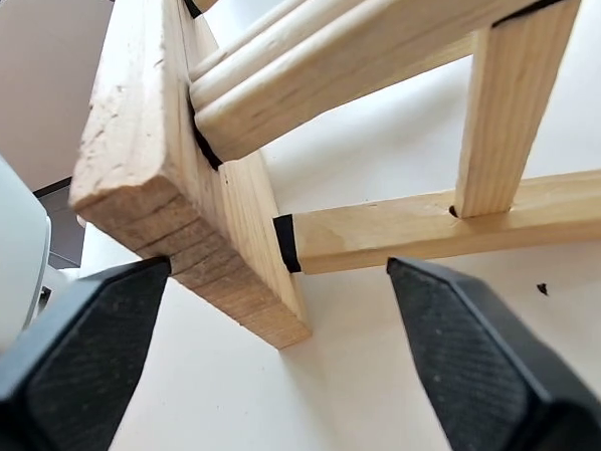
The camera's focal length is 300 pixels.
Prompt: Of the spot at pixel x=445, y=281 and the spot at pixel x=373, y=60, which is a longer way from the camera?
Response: spot at pixel x=373, y=60

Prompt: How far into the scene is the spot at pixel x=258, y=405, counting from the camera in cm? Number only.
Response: 15.6

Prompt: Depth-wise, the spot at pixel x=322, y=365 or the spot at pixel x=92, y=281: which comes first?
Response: spot at pixel x=92, y=281

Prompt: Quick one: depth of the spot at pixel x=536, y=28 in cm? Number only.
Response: 9.7

